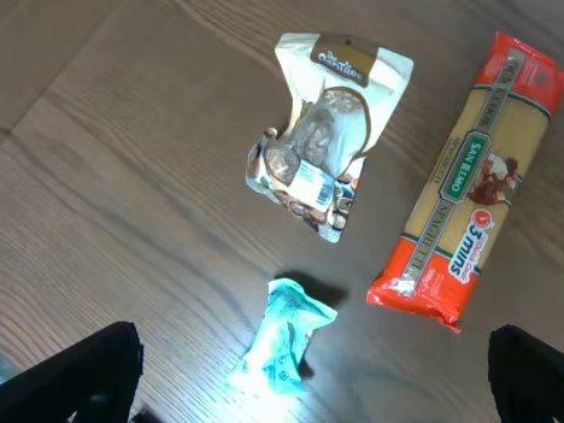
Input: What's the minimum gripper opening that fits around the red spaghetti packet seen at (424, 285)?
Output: 8.5 centimetres
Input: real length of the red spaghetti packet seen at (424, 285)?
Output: 30.5 centimetres
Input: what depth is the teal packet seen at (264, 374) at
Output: 37.5 centimetres
